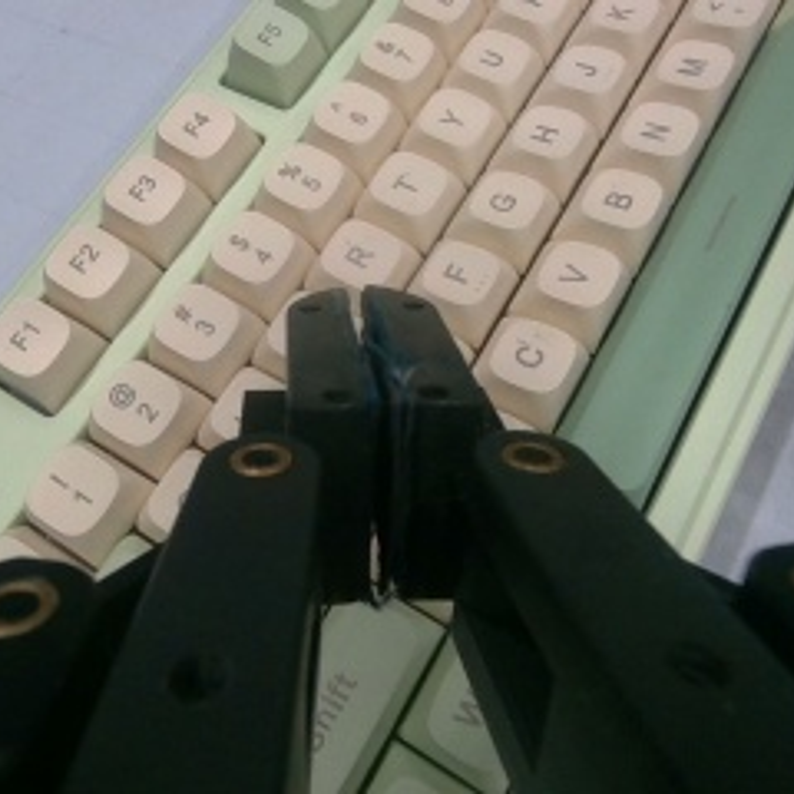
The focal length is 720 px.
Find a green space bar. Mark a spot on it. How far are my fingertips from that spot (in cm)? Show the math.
Where the fingertips would meet: pixel (350, 366), depth ≈ 10.8 cm
Green space bar: pixel (732, 226), depth ≈ 13.1 cm
Forward = object depth - fingertip depth = 13.1 - 10.8 = 2.3 cm
Right of the fingertips ≈ 7.1 cm
Down from the fingertips ≈ -2.7 cm
Straight-line distance = sqrt(forward^2 + right^2 + down^2) = sqrt(2.3^2 + 7.1^2 + (-2.7)^2) = 7.9 cm
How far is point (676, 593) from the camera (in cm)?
5.9
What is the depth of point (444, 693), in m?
0.107
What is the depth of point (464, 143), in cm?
14.7
